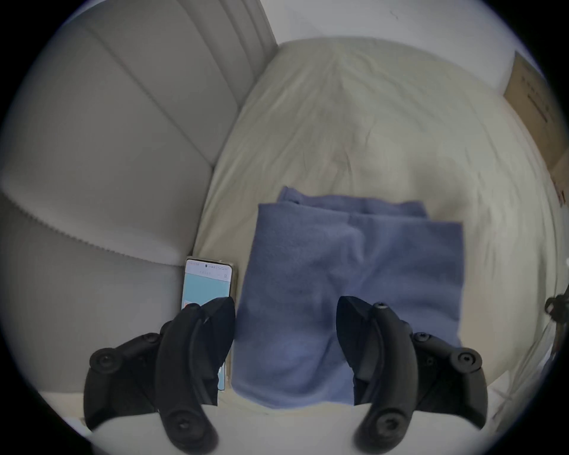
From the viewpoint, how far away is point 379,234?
148 millimetres

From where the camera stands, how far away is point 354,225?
162 millimetres

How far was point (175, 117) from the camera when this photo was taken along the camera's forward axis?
0.492ft

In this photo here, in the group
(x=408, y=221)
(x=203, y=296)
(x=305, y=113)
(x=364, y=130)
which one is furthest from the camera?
(x=305, y=113)

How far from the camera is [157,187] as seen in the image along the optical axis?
0.489 feet

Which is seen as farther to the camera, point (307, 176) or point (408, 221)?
point (307, 176)

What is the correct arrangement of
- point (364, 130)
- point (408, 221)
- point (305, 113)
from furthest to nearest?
1. point (305, 113)
2. point (364, 130)
3. point (408, 221)

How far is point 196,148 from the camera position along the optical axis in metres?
0.20

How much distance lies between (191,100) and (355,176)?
24.4 centimetres

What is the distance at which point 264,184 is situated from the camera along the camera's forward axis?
21.1 cm

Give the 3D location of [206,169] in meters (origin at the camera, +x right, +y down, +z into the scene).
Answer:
(-0.118, -0.088, 0.227)

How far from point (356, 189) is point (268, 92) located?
0.981ft

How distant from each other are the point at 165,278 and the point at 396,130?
1.260ft

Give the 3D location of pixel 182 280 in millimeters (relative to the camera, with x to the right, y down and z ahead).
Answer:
(-141, 71, 198)

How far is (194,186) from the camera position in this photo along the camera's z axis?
20.9 centimetres

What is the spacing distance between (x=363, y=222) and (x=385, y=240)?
0.093ft

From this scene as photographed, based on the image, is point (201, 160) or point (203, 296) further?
point (201, 160)

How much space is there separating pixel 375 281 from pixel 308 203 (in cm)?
10.8

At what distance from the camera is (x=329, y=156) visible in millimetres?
202

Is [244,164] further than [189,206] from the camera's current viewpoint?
Yes

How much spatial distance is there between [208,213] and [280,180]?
10.9 cm

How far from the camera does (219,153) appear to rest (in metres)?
0.25

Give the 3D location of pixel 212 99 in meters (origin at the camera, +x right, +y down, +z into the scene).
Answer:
(-0.117, -0.211, 0.206)
